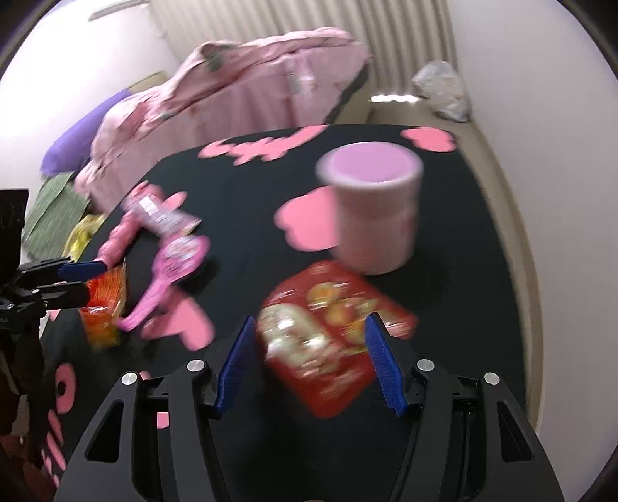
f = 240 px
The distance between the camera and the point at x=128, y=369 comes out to 0.13m.
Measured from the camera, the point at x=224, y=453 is 0.09m away.
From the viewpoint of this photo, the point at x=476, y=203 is 0.16m away.
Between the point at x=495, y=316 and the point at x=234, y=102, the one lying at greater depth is the point at x=234, y=102.
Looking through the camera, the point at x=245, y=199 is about 0.22m away.
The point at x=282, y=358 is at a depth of 0.11m.
